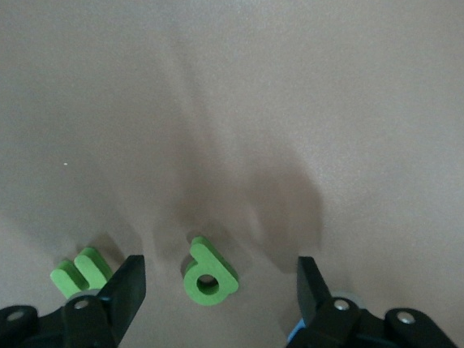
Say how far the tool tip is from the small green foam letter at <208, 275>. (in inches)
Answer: 0.3in.
